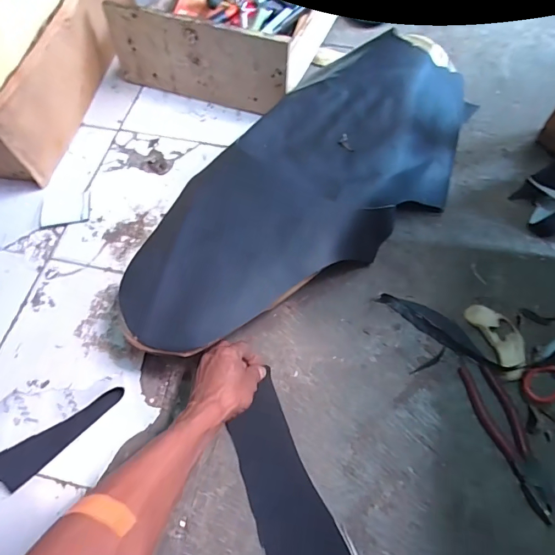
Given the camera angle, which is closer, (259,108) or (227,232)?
(227,232)

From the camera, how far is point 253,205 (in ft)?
1.82

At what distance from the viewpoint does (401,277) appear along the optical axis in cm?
64.4

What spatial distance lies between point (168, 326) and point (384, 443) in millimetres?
320

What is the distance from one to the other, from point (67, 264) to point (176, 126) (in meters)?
0.34

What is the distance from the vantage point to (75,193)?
2.384ft

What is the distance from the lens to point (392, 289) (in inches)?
25.16

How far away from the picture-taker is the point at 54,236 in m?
0.69

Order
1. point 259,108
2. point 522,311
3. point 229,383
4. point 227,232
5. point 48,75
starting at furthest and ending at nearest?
point 259,108 → point 48,75 → point 522,311 → point 227,232 → point 229,383

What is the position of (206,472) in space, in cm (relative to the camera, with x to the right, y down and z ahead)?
(-9.2, 25.3, 53.0)

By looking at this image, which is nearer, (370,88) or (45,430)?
(45,430)

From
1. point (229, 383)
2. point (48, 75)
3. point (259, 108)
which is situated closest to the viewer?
point (229, 383)

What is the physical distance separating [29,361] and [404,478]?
54.3 centimetres

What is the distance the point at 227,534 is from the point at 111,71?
87.4 cm

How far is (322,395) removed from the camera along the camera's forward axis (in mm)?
570

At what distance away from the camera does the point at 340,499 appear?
0.51 m

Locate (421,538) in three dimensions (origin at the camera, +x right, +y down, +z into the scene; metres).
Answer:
(0.171, 0.310, 0.485)

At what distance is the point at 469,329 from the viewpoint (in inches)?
23.70

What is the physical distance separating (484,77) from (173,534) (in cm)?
97.0

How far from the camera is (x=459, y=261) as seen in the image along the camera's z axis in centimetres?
64.8

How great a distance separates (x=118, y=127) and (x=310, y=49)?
411 millimetres

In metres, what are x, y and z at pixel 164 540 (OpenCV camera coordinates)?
(-0.137, 0.318, 0.495)

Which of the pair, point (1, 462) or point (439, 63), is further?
point (439, 63)
